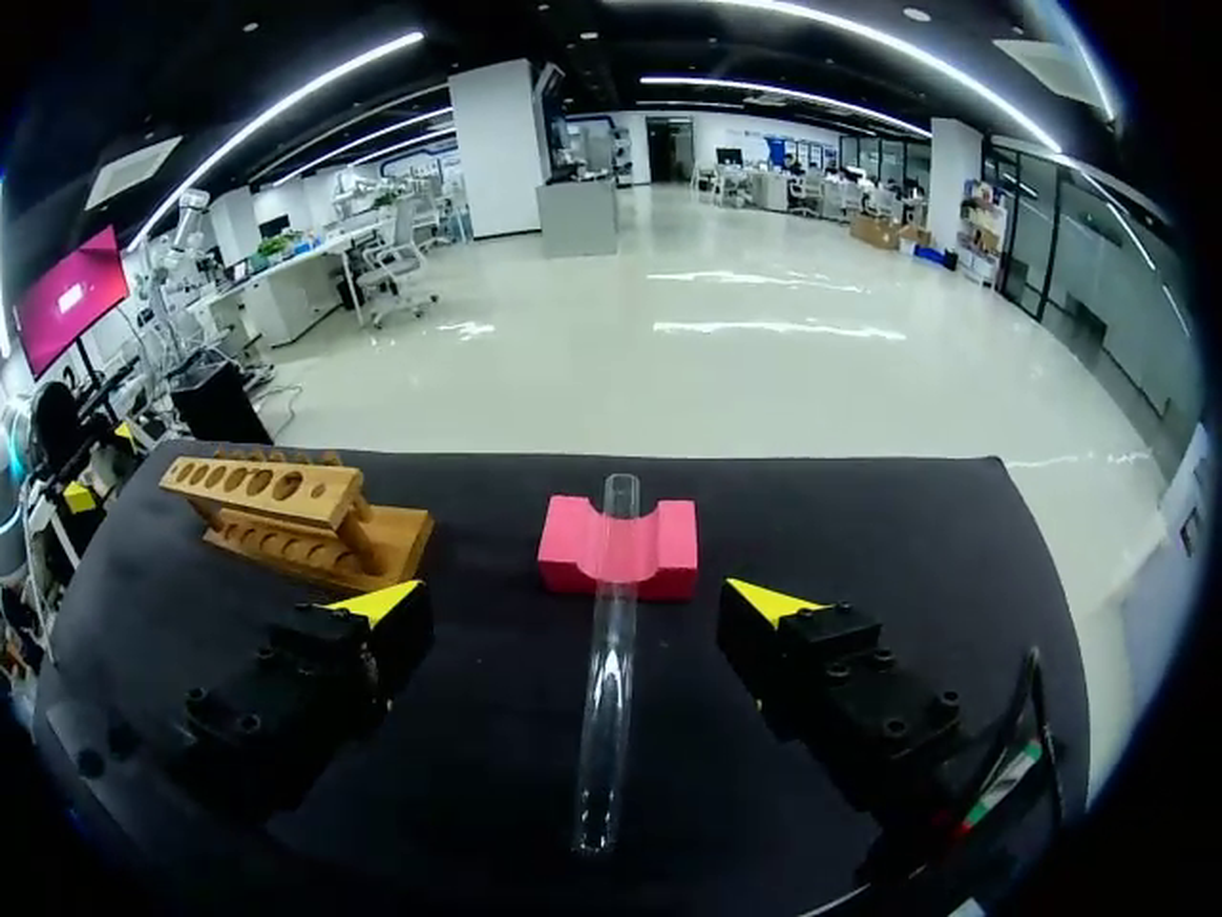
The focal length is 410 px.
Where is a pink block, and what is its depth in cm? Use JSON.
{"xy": [652, 549], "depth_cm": 19.9}
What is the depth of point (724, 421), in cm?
158.3
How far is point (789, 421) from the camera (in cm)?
155.7
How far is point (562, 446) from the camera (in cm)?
152.7
